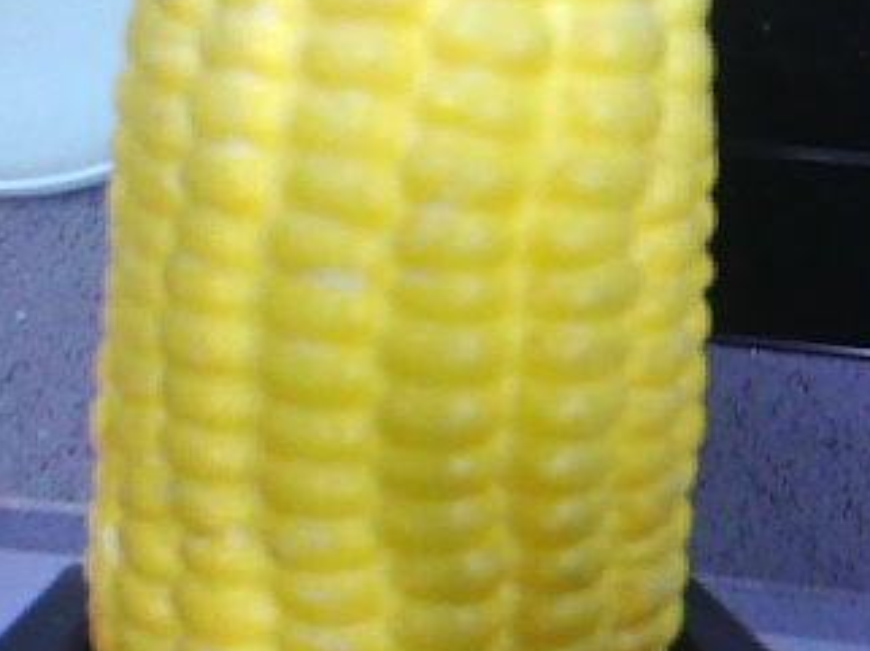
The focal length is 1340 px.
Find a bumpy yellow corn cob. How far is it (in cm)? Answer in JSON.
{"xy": [398, 409], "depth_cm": 8.8}
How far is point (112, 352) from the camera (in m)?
0.097
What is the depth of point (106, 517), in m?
0.099
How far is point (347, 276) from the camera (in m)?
0.086
